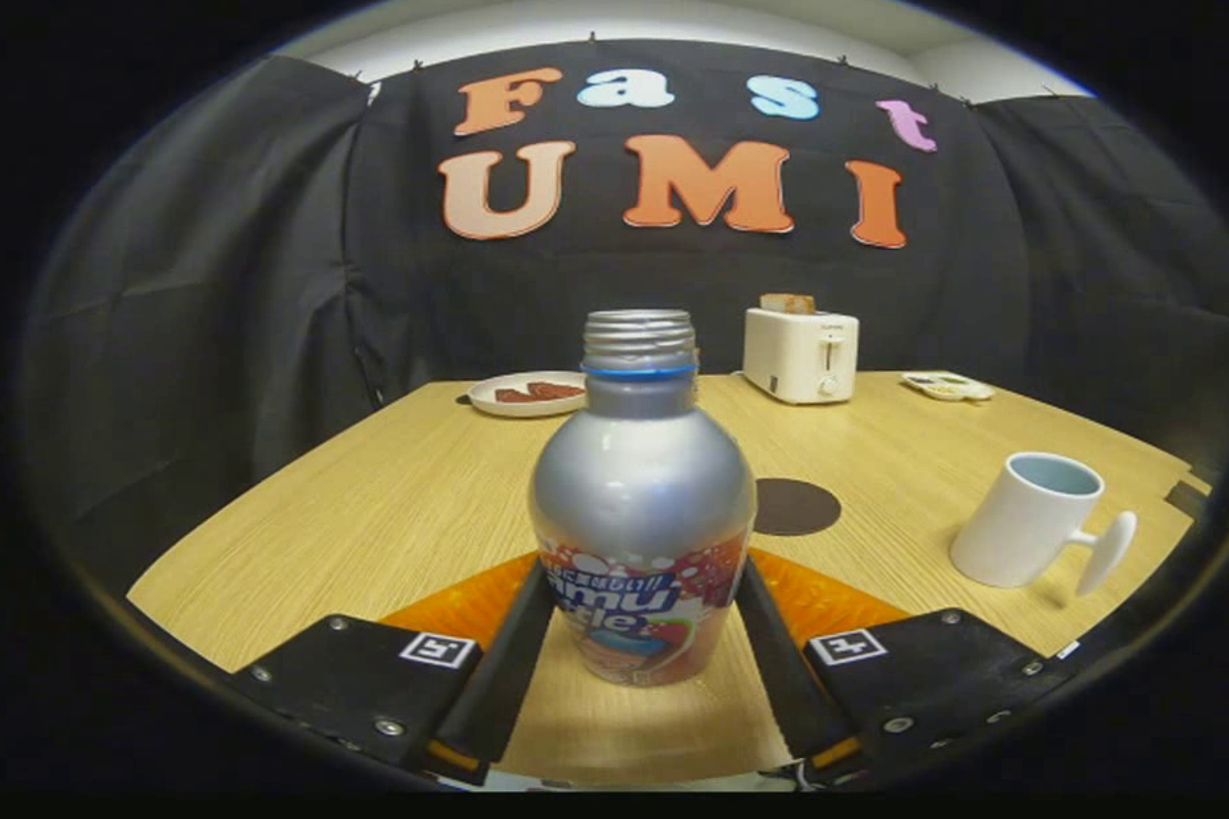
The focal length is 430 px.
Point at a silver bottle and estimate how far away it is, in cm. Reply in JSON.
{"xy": [642, 492], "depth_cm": 9.8}
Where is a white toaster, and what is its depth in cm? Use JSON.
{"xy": [799, 353], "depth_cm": 53.6}
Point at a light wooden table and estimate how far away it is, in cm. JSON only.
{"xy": [409, 492], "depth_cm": 33.1}
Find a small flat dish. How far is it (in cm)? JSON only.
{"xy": [947, 385], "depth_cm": 59.9}
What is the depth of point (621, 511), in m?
0.10
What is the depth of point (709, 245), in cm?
71.6
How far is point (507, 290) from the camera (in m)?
0.76
